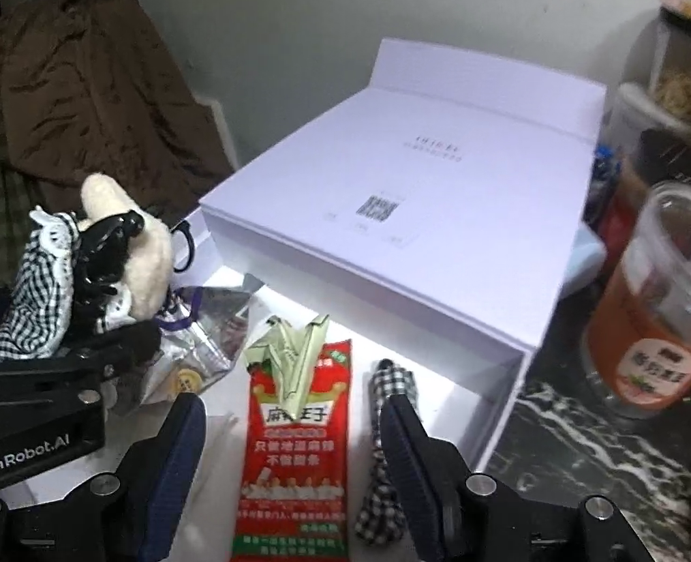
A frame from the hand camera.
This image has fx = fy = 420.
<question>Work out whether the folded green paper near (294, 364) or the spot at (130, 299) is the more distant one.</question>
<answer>The folded green paper near (294, 364)</answer>
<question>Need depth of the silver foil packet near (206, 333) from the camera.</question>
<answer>22.7 cm</answer>
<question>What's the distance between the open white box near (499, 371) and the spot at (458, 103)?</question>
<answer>25.3 cm</answer>
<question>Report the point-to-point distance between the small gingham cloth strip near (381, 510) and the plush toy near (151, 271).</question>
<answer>14.0 cm</answer>
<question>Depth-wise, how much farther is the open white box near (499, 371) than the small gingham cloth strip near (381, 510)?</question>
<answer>3.7 cm</answer>
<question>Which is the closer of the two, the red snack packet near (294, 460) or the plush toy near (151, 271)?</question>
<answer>The plush toy</answer>
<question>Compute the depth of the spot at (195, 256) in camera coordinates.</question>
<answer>27.8 cm</answer>
